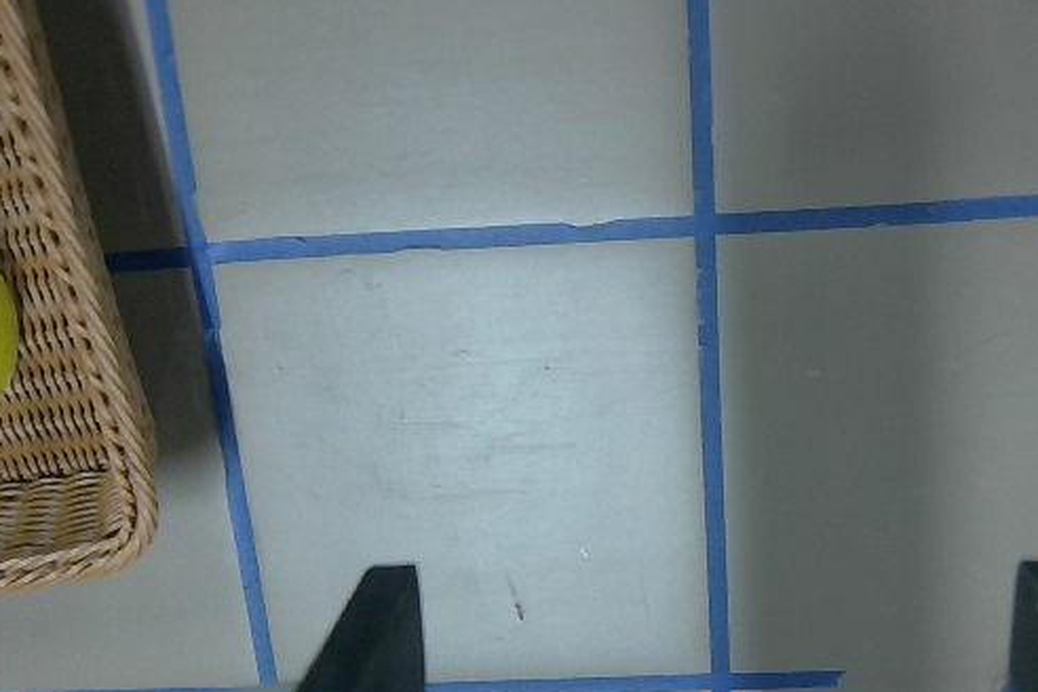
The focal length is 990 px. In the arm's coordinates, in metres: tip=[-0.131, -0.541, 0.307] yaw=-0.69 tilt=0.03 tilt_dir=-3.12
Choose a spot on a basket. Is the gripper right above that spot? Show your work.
Basket: pixel (47, 287)
Going straight down, the gripper lands at: (699, 281)
Gap right in the picture ~ -0.299 m
Gap up in the picture ~ 0.004 m
Picture right, in the arm's axes = (cos(yaw), sin(yaw)) = (cos(-0.69), sin(-0.69)) = (0.771, -0.637)
Picture up, in the arm's axes = (-sin(yaw), cos(yaw)) = (0.637, 0.771)
Move = gap right * picture right + gap up * picture up = -0.299 * (0.771, -0.637) + 0.004 * (0.637, 0.771) = (-0.228, 0.194) m
Goal = tip + move = (-0.131, -0.541) + (-0.228, 0.194) = (-0.359, -0.347) m
Length of the move = sqrt((-0.228)**2 + 0.194**2) = 0.299 m
Lined up (within 0.02 m)? 0.299 >= 0.02, so no
